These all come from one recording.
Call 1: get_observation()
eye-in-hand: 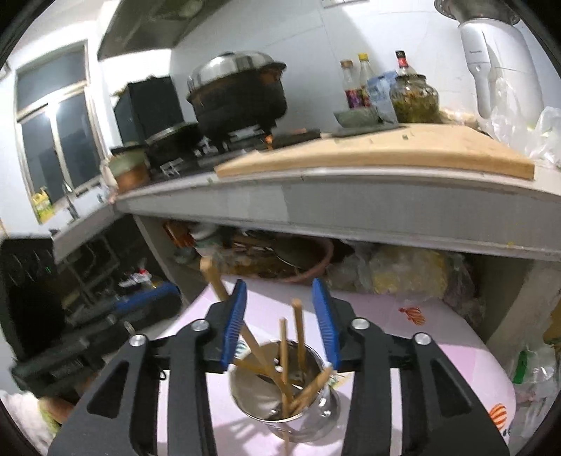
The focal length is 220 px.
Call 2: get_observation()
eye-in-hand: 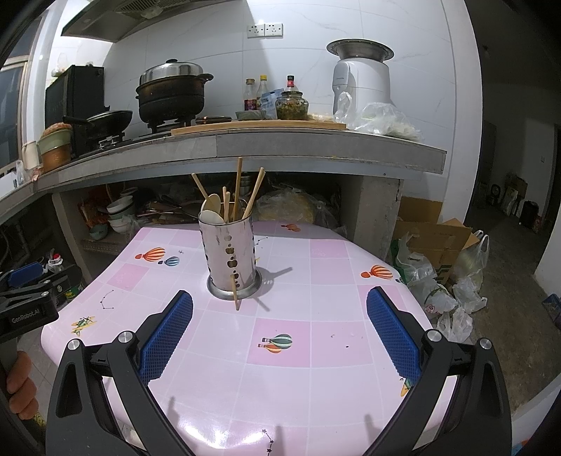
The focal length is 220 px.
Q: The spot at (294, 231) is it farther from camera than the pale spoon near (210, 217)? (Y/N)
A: Y
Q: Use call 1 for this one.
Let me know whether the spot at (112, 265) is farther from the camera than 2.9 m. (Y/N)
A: N
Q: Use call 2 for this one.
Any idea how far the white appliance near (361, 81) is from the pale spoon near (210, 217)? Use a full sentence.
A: The vector from the white appliance near (361, 81) to the pale spoon near (210, 217) has a length of 0.733 m.
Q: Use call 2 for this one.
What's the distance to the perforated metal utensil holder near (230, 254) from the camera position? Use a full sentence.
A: Seen from the camera, the perforated metal utensil holder near (230, 254) lies at a depth of 0.378 m.
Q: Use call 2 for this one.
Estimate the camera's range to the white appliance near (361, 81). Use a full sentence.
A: The distance from the camera to the white appliance near (361, 81) comes out to 0.615 m.
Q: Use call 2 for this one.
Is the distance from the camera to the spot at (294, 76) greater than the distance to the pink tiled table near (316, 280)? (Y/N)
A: Y
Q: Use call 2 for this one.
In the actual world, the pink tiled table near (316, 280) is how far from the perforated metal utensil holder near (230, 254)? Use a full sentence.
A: Going straight from the pink tiled table near (316, 280) to the perforated metal utensil holder near (230, 254) covers 0.203 m.
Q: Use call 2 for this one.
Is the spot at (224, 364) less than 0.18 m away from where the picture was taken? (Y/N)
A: N
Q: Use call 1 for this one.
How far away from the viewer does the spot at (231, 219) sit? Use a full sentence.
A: The spot at (231, 219) lies at roughly 0.371 m from the camera.
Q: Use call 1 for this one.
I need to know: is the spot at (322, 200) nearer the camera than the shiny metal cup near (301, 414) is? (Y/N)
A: N
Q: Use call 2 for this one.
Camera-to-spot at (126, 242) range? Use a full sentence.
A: From the lens, the spot at (126, 242) is about 0.807 m away.
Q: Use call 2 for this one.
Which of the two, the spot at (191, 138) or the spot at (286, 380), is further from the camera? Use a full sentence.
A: Of the spot at (191, 138) and the spot at (286, 380), the one farther from the camera is the spot at (191, 138).
